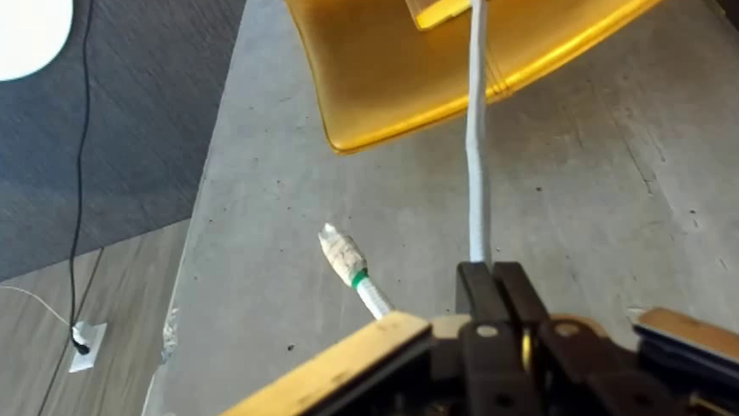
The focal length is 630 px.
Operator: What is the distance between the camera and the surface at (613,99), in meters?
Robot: 0.700 meters
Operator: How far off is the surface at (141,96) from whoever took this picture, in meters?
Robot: 1.659 meters
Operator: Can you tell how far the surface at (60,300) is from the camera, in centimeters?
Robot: 195.2 centimeters
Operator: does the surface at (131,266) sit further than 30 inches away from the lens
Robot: yes
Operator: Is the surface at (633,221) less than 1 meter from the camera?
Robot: yes
